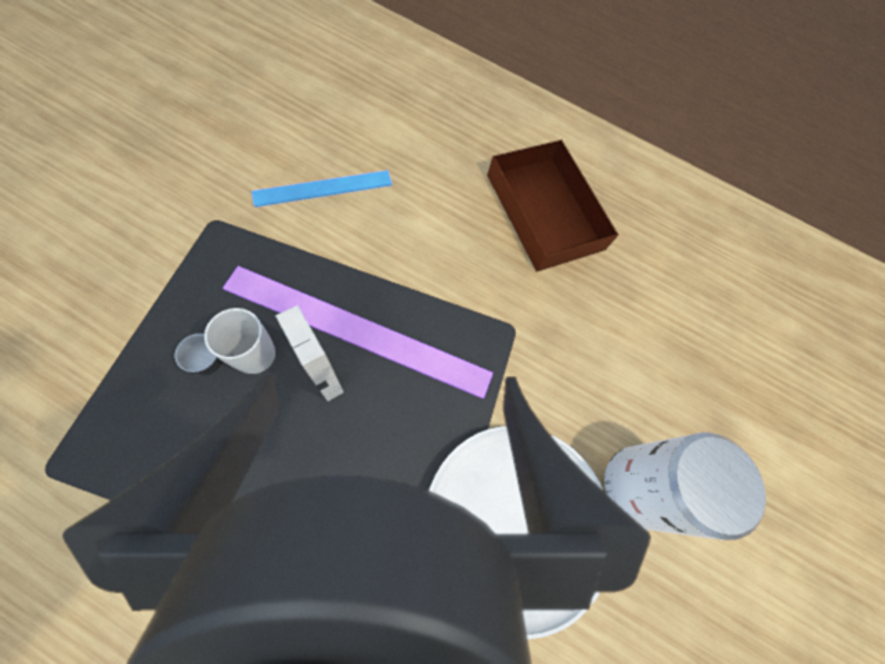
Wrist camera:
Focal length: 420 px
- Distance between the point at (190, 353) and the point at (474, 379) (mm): 274
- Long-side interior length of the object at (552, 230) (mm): 138
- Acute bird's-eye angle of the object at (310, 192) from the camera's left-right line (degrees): 16
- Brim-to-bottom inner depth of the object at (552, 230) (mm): 31
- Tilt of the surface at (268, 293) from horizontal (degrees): 0
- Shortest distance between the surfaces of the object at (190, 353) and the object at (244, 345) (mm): 6
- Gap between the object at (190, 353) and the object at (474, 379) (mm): 52
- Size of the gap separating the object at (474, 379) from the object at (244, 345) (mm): 28
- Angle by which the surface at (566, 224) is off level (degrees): 0
